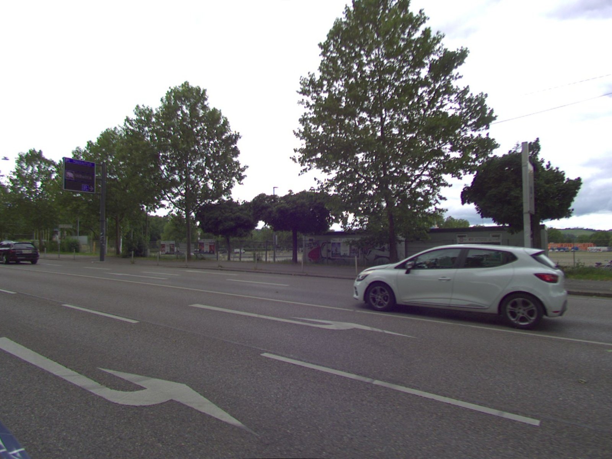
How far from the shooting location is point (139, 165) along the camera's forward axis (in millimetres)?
29409

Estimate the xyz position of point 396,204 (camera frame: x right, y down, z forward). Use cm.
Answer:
(428, -115, 1827)

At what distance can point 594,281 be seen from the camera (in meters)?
6.13

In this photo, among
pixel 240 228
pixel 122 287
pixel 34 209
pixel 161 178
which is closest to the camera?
pixel 122 287

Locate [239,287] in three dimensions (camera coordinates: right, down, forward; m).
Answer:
(-2.09, 1.74, 11.76)

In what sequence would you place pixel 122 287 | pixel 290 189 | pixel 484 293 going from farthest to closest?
pixel 290 189 > pixel 122 287 > pixel 484 293

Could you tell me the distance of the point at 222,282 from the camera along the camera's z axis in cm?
1317

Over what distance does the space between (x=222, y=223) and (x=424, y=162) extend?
15601 mm

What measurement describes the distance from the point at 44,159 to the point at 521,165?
5100cm

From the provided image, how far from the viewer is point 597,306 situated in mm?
6064

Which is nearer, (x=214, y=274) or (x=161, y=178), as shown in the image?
(x=214, y=274)

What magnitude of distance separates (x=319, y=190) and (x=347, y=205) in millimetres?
2682

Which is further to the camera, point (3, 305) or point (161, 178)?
point (161, 178)

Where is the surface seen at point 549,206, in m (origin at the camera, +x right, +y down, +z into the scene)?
(10.26, -0.93, 16.60)

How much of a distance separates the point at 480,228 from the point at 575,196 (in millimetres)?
4970

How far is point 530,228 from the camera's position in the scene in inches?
682

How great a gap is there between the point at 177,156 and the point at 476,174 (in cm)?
2009

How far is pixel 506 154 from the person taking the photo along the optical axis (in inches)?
682

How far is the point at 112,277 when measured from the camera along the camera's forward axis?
46.3 ft

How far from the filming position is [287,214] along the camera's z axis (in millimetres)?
22236

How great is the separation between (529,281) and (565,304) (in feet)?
1.91

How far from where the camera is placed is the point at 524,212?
656 inches

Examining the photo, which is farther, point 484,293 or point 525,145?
point 525,145
